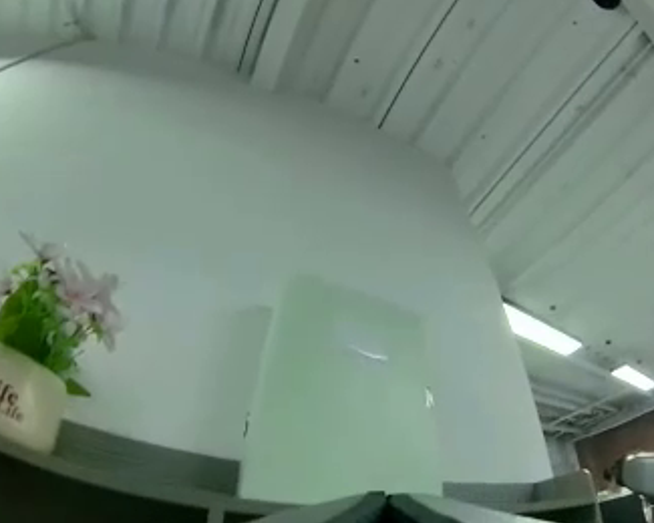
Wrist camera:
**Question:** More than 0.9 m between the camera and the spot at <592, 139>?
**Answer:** Yes

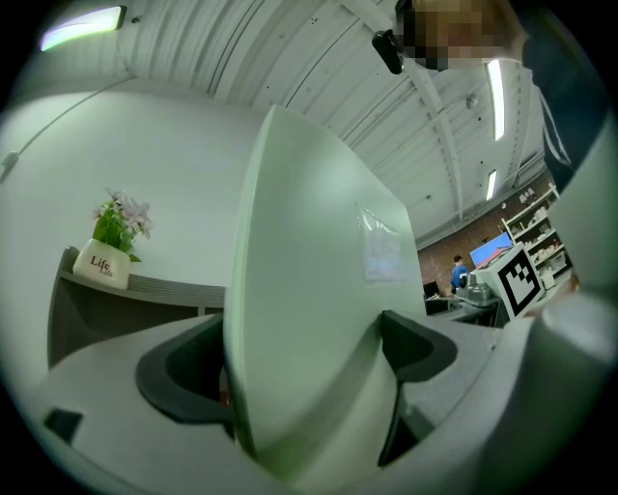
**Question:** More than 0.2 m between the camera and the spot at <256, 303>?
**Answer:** No

